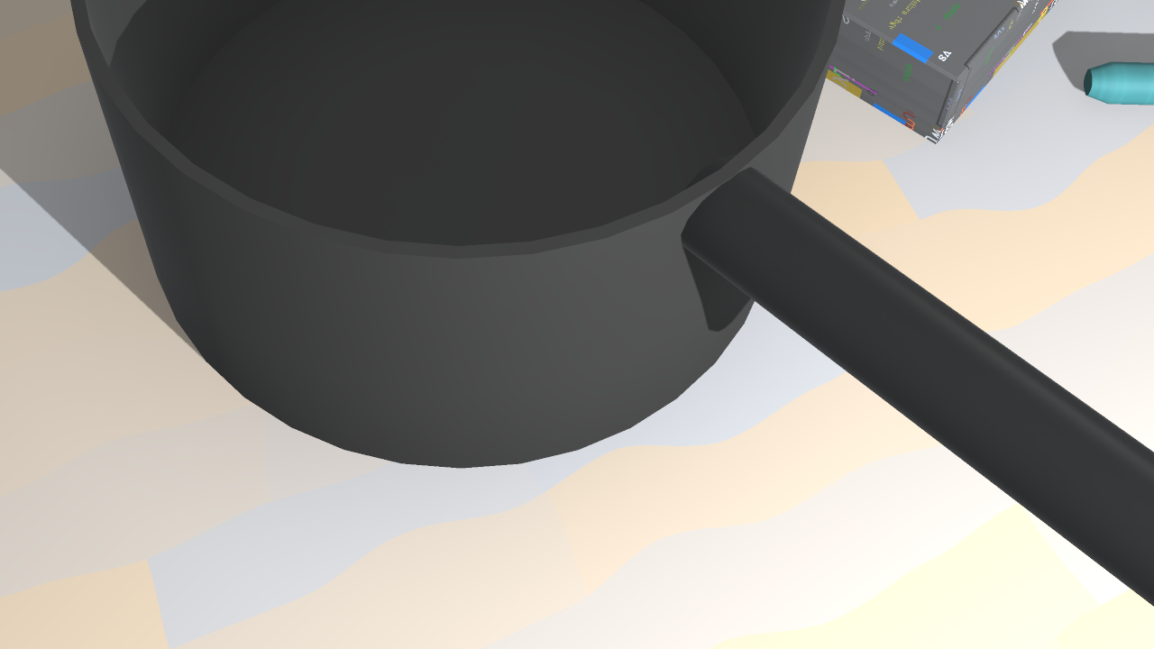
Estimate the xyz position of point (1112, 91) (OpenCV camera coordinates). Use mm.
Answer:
(147, -64, 495)

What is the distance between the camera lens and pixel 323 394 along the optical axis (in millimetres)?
413

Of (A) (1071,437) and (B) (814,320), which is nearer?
(A) (1071,437)

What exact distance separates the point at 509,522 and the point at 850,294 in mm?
119

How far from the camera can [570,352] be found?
393mm

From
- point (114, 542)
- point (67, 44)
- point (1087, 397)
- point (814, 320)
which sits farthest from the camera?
point (67, 44)

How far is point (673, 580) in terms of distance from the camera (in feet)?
1.382

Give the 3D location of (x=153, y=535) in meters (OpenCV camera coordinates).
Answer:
(-0.099, 0.049, 0.421)

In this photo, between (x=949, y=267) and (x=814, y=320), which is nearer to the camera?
(x=814, y=320)

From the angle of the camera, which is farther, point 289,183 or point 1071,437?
point 289,183

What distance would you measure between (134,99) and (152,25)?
0.069 feet

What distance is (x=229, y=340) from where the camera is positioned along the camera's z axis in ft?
1.366

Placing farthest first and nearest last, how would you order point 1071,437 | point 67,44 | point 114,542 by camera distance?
point 67,44, point 114,542, point 1071,437

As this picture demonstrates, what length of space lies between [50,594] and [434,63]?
0.575ft

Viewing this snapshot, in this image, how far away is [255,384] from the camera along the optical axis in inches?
16.89

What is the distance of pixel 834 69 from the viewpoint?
497 millimetres

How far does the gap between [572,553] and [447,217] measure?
0.320ft

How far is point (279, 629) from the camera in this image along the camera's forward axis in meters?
0.410

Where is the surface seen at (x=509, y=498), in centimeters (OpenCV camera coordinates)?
(-1.6, 4.1, 43.0)

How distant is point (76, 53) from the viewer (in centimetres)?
49.4

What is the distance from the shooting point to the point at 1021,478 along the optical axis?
323 millimetres

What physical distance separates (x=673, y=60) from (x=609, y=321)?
133mm

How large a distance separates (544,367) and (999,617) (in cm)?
12.3
